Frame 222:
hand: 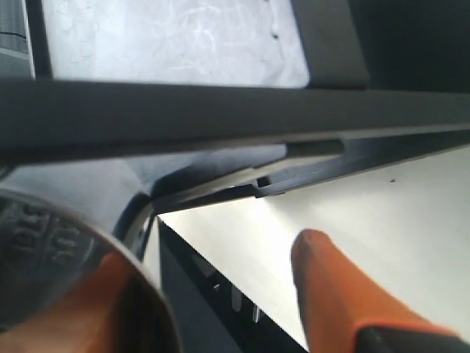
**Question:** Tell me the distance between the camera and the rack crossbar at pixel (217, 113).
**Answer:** 0.075 m

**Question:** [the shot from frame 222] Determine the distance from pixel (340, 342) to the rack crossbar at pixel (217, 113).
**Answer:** 0.051 m

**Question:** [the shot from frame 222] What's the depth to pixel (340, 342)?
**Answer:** 0.082 m

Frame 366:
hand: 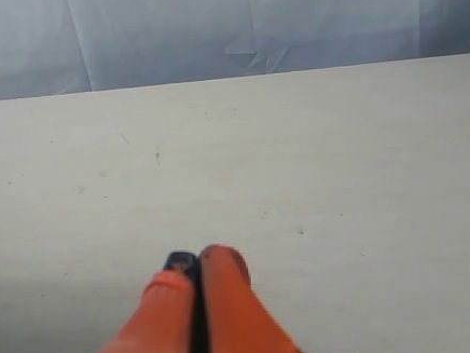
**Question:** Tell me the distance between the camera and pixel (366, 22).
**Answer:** 0.738 m

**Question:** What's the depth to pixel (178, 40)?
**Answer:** 0.743 m

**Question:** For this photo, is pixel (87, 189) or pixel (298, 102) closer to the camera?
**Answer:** pixel (87, 189)

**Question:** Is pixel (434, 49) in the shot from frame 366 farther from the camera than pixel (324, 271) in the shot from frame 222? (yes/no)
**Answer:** yes

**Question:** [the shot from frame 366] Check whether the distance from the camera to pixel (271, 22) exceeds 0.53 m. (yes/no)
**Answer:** yes

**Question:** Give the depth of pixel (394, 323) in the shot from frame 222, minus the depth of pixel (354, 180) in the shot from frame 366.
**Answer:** -0.408 m

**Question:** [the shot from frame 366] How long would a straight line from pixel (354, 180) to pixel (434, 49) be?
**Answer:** 0.379 m

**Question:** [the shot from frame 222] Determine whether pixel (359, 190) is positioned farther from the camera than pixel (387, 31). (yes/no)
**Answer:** yes

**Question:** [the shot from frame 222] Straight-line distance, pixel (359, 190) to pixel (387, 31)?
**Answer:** 0.115 m

